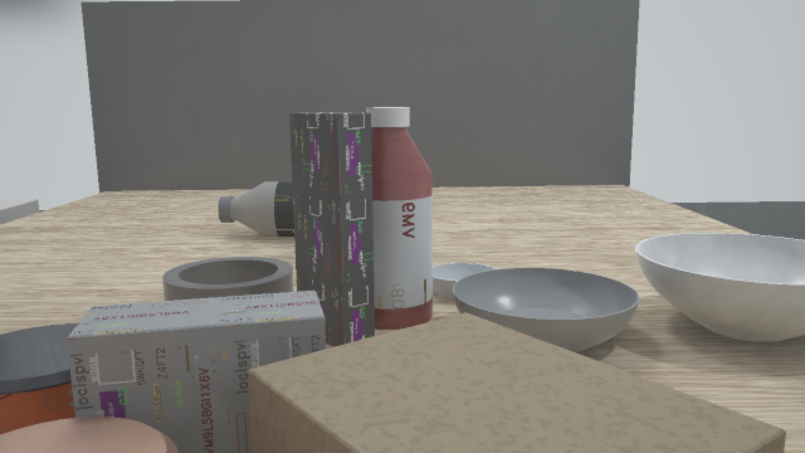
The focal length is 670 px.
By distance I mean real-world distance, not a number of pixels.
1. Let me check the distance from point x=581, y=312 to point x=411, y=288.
0.122 m
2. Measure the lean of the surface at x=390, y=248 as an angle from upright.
0°
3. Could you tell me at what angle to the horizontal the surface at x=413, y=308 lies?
89°
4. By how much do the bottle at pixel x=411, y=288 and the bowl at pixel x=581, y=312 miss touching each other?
0.020 m
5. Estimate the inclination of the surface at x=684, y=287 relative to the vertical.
24°
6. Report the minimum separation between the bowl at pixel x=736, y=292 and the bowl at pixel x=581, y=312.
0.013 m
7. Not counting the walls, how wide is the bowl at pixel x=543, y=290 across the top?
0.117 m
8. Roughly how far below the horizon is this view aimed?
11°
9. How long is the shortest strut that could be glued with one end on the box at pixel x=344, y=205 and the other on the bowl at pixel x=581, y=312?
0.052 m
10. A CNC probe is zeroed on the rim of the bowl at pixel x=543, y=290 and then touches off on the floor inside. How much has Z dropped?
0.026 m
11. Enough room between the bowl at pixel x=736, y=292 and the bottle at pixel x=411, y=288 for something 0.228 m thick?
No
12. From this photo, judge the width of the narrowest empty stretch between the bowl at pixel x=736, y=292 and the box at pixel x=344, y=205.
0.178 m
